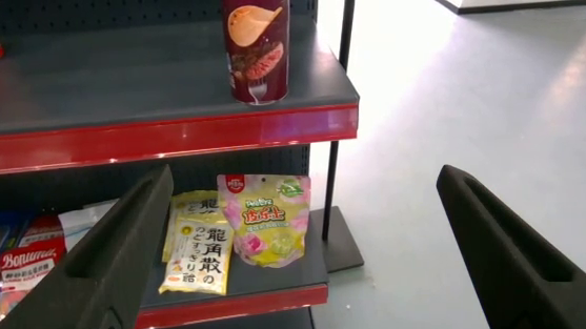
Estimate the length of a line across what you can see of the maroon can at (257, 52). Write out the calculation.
Physical span ~ 6.1 cm
Opposite edges: (227, 52), (287, 52)
Apparent span = 287 - 227 = 60 px
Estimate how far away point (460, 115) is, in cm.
208.4
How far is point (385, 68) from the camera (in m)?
2.45
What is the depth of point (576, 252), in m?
1.41
